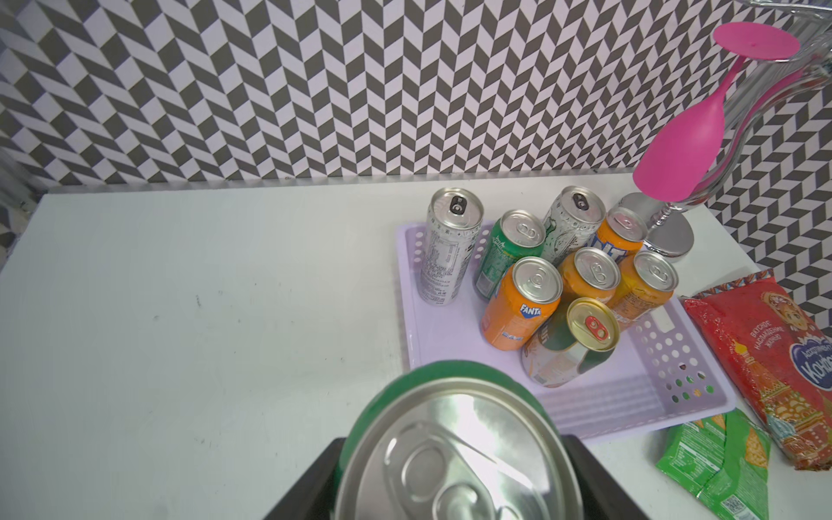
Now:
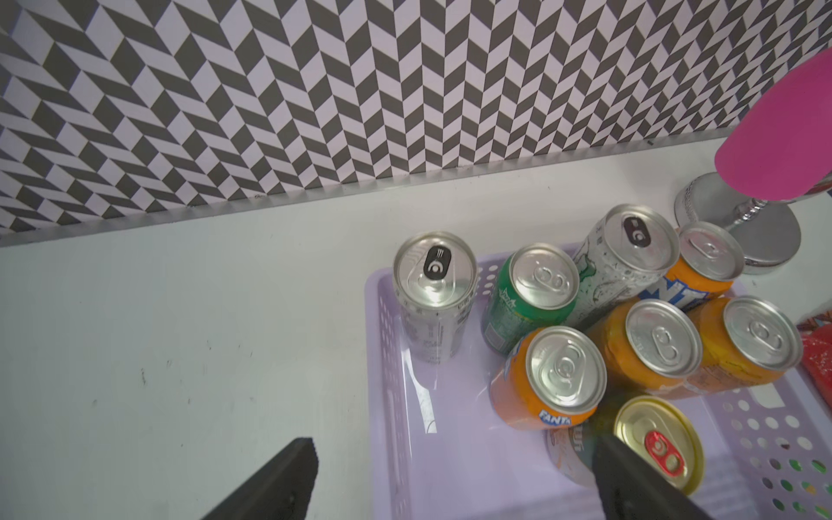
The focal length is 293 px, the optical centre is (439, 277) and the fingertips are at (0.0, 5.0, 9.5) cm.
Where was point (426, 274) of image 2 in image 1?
[451, 210]
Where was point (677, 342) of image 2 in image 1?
[605, 272]
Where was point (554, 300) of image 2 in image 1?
[530, 242]
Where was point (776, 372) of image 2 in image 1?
[665, 293]
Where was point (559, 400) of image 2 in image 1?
[533, 297]
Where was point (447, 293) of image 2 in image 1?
[465, 222]
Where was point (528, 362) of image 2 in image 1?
[514, 276]
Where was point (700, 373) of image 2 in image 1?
[622, 302]
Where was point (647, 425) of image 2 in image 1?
[587, 313]
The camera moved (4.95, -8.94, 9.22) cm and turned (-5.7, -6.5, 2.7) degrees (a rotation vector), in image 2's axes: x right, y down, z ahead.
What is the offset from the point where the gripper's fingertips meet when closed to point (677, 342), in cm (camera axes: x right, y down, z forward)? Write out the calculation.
Match in image 1: (605, 272)
Lens distortion: small
With the camera's turn undone = (605, 272) rotated by (5.7, 6.5, -2.7) degrees = (653, 232)
Shift in y = 232 - 342 = -110 px
Pixels from centre = 232 - 277 = -45 px
Depth = (focal length · move down - pixels from centre · move ahead) / shift = (293 · (-8.94) - (-45) · 9.22) / (-110) = (-2619.42 - (-414.9)) / (-110) = -2204.52 / (-110) = 20.0 cm
Right of the camera ≈ 16.2 cm
Down from the camera ≈ 4.1 cm
Offset = (right, down, depth) - fingertips = (16.2, 4.1, 20.0) - (0.0, 5.0, 9.5) = (16.2, -0.9, 10.5) cm
Between the fingers? no
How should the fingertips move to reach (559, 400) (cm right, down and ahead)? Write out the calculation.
Match in image 1: (533, 297)
Lens distortion: small
With the camera's turn undone = (533, 297) rotated by (5.7, 6.5, -2.7) degrees = (571, 263)
Shift in y = 263 - 400 = -137 px
Pixels from centre = 263 - 277 = -14 px
Depth = (focal length · move down - pixels from centre · move ahead) / shift = (293 · (-8.94) - (-14) · 9.22) / (-137) = (-2619.42 - (-129.08)) / (-137) = -2490.34 / (-137) = 18.2 cm
Right of the camera ≈ 7.4 cm
Down from the camera ≈ 7.1 cm
Offset = (right, down, depth) - fingertips = (7.4, 7.1, 18.2) - (0.0, 5.0, 9.5) = (7.4, 2.1, 8.7) cm
Between the fingers? no
